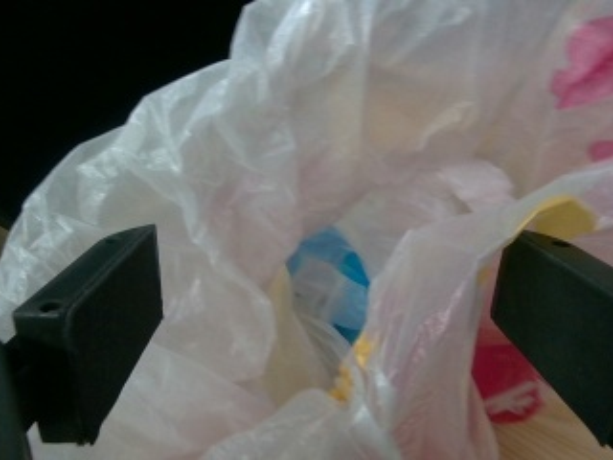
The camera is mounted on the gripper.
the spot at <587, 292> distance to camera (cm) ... 7
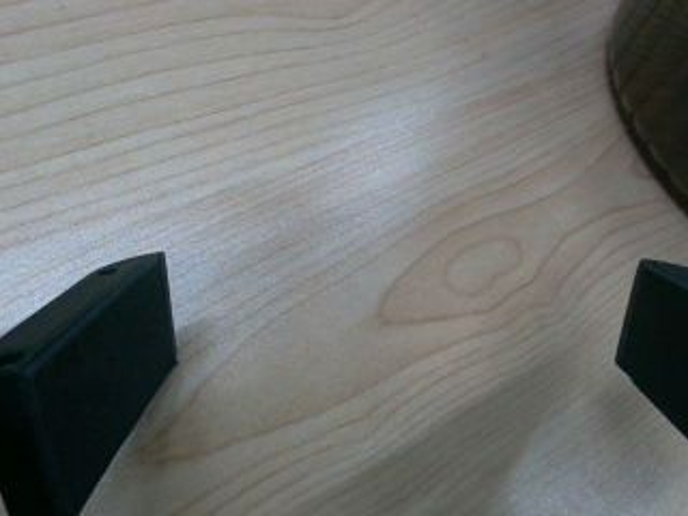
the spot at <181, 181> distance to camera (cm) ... 12
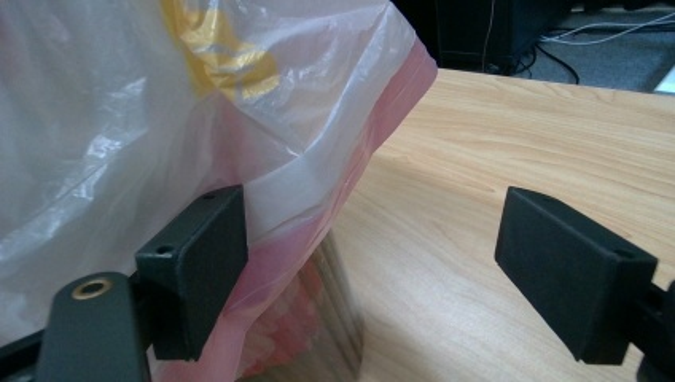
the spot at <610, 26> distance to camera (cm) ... 158
